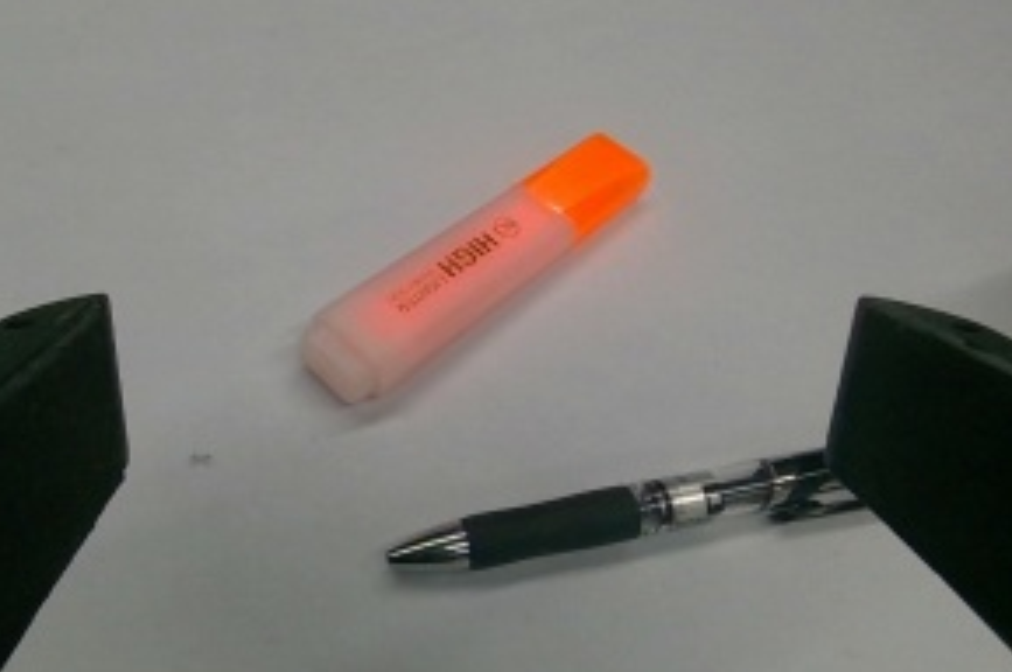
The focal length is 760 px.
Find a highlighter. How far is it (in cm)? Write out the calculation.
Pixel: (372, 337)
Opposite edges: (450, 228), (501, 303)
Span in the image = sqrt((501 - 450)^2 + (303 - 228)^2) = 91 px
Real span ≈ 2.3 cm
Depth = focal length * real span / span in the image = 760 * 2.3 / 91 = 19.2 cm
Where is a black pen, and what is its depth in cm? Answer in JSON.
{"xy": [786, 484], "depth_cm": 17.5}
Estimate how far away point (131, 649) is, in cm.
14.3
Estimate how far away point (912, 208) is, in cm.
25.4
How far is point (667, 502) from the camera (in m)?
0.167
